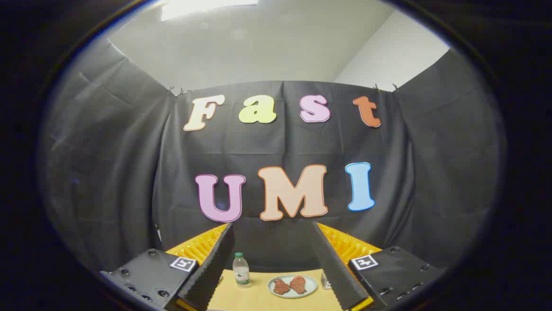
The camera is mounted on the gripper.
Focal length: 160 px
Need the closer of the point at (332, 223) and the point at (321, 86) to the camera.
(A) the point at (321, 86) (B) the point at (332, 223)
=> B
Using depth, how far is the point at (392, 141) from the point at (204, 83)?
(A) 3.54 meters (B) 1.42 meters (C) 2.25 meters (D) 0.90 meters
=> C
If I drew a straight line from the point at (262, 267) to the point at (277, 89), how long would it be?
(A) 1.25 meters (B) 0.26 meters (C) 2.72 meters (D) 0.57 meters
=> A
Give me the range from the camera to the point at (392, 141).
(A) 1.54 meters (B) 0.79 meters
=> B
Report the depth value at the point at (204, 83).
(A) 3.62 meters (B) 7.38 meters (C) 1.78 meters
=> C
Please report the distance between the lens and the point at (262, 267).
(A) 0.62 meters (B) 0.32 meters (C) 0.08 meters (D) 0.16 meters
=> A
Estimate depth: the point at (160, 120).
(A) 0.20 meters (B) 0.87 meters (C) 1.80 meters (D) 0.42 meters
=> B
